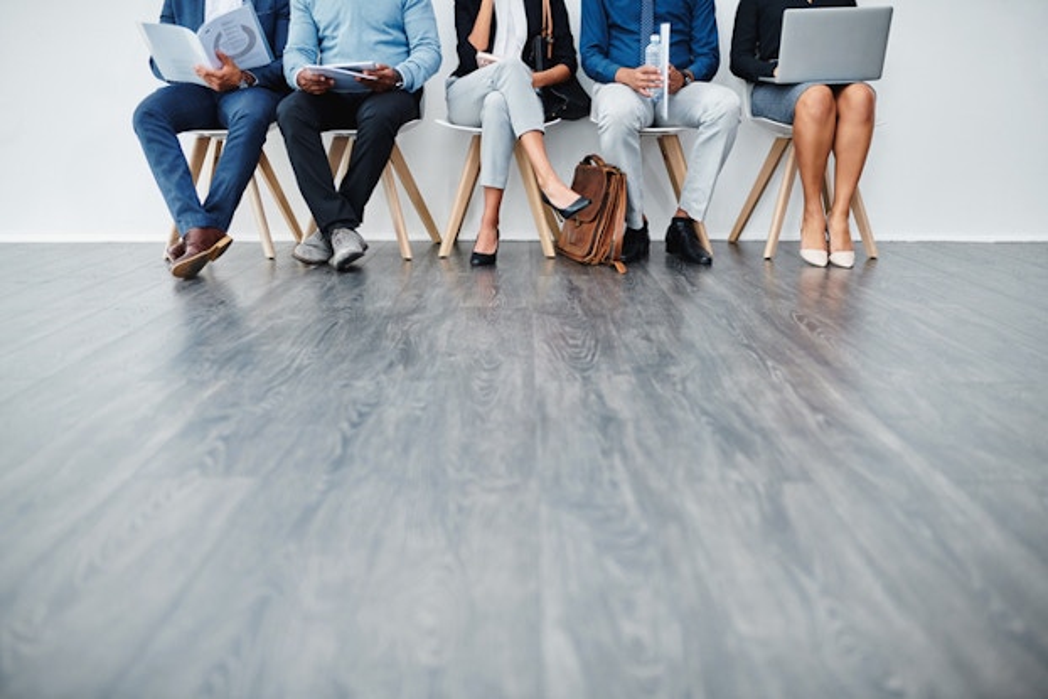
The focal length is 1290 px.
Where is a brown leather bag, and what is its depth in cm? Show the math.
Pixel: (597, 216)
Edges: (592, 263), (600, 157)
Apparent size = √((600 − 592)² + (263 − 157)²) = 106 px
Physical size ≈ 31.1 cm
Distance from the camera = focal length × physical size / apparent size = 1290 × 31.1 / 106 = 378.5 cm
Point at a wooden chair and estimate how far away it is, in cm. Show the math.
Pixel: (787, 186)
Edges: (738, 81), (868, 256)
Apparent size = √((868 − 738)² + (256 − 81)²) = 218 px
Physical size ≈ 69.5 cm
Distance from the camera = focal length × physical size / apparent size = 1290 × 69.5 / 218 = 411.3 cm
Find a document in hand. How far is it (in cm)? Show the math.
Pixel: (346, 74)
Edges: (305, 68), (374, 78)
Apparent size = √((374 − 305)² + (78 − 68)²) = 70 px
Physical size ≈ 20.3 cm
Distance from the camera = focal length × physical size / apparent size = 1290 × 20.3 / 70 = 374.1 cm
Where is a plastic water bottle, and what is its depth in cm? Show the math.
Pixel: (654, 59)
Edges: (652, 34), (656, 101)
Apparent size = √((656 − 652)² + (101 − 34)²) = 67 px
Physical size ≈ 20.2 cm
Distance from the camera = focal length × physical size / apparent size = 1290 × 20.2 / 67 = 388.9 cm
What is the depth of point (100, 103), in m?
4.48
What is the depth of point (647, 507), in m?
2.20
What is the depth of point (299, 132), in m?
3.75
